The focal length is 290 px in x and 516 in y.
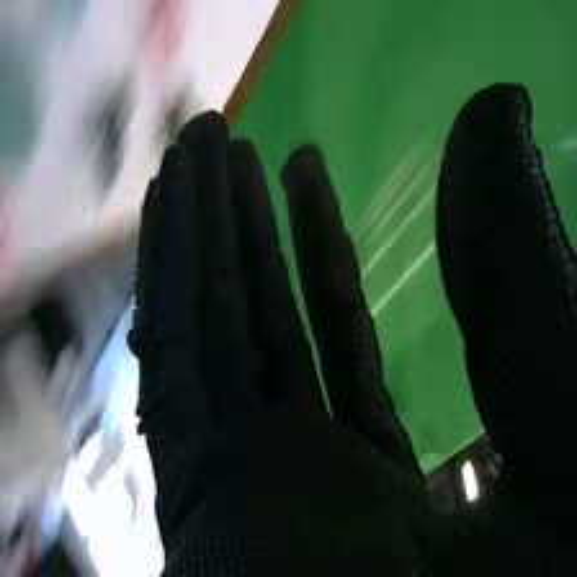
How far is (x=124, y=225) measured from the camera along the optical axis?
13.78 inches

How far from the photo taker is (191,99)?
12.28 inches

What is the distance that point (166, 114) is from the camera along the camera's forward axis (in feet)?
0.957

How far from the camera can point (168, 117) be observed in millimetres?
299

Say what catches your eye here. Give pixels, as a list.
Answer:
- pink bloom (168, 24)
